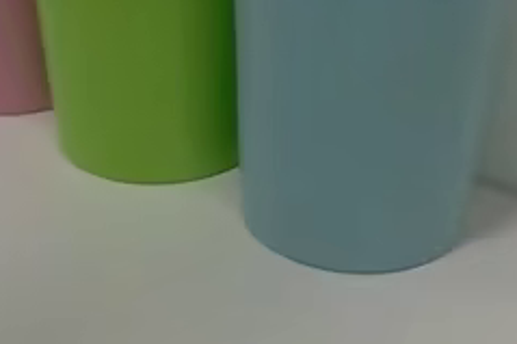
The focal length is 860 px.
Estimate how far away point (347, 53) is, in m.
0.437
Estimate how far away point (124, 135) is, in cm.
56.4
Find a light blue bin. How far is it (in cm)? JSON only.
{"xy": [368, 9], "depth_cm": 42.2}
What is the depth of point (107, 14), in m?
0.518
